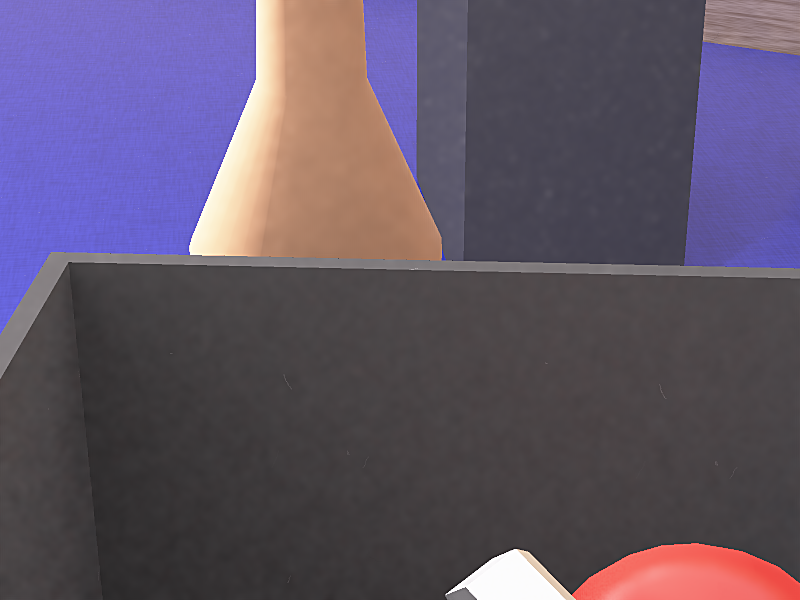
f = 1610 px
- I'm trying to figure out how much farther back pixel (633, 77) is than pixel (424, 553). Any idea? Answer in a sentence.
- I'd say 1.78 metres.
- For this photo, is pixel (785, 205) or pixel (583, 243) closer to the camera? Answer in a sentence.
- Pixel (583, 243) sits closer.
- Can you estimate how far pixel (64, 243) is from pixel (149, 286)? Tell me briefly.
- approx 2.20 metres
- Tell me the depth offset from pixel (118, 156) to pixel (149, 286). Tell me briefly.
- Looks like -2.49 metres.
